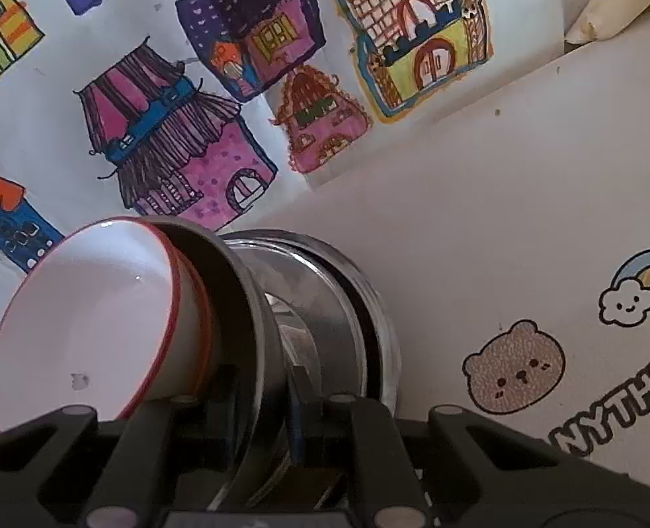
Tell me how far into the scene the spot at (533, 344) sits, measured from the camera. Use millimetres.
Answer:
It's roughly 176 millimetres from the lens.
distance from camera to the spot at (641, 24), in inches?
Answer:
I'd say 9 inches.
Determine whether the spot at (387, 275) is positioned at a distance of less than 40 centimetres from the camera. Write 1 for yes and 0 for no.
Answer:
1
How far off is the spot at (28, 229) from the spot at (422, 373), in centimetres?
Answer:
21 centimetres
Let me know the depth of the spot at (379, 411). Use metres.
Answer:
0.09 metres from the camera.
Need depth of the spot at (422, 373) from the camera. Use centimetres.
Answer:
19 centimetres.
